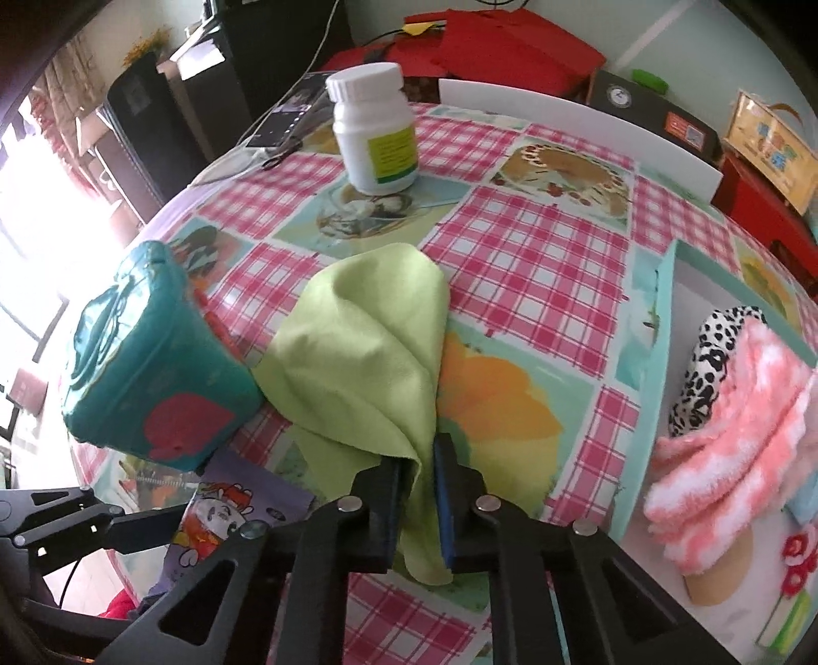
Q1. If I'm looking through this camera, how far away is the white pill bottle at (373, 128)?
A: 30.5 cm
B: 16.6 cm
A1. B: 16.6 cm

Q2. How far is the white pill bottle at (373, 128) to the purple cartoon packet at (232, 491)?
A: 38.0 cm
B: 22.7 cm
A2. B: 22.7 cm

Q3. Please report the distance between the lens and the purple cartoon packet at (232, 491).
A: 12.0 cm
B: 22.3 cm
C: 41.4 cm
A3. A: 12.0 cm

